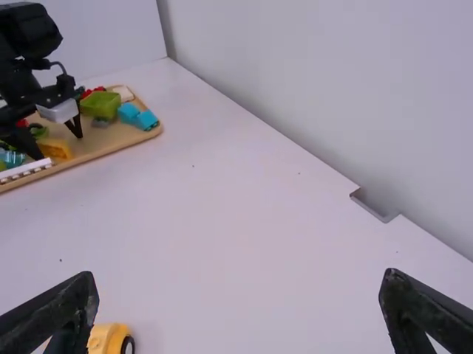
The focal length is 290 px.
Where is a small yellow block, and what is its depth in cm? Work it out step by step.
Location: (53, 147)
Opposite edges: (54, 157), (56, 138)
Span in the image = √((56 - 54)² + (157 - 138)²) = 19 px
Real span ≈ 3.2 cm
Distance from the camera = focal length · real span / span in the image = 290 · 3.2 / 19 = 48.8 cm
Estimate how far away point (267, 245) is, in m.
0.365
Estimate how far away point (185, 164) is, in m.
0.491
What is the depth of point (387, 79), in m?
0.362
